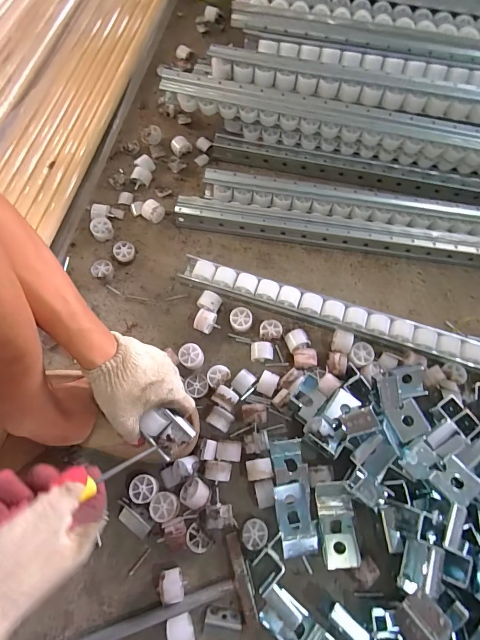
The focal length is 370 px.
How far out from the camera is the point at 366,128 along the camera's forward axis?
2.050 feet

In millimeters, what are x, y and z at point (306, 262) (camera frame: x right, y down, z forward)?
(118, -102, 659)

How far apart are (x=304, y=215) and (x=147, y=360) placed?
1.238 feet

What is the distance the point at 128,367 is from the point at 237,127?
508mm

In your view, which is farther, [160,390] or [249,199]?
[249,199]

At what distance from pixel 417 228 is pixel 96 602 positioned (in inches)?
28.85

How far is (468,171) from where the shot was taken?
0.678 meters

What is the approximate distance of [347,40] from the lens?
64.7 centimetres

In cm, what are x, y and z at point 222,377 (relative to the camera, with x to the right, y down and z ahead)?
(-2.7, 8.5, 55.5)

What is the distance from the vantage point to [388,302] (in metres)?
0.632

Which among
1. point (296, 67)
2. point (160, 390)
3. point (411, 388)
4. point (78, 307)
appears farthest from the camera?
point (296, 67)

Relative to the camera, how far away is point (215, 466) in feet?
1.628

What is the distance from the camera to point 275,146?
0.708 metres

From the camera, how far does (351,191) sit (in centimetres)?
66.6

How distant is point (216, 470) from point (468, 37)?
0.799 meters

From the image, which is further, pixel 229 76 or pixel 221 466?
pixel 229 76

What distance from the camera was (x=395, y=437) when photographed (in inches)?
20.45

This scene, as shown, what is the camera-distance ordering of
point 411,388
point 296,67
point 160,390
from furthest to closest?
point 296,67 → point 411,388 → point 160,390

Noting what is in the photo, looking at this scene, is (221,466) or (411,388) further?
(411,388)

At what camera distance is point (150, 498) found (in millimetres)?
490

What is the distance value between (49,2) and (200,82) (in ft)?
1.643

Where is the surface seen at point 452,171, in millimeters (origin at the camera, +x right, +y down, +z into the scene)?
(390, -273, 685)

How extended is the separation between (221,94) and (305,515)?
26.57 inches
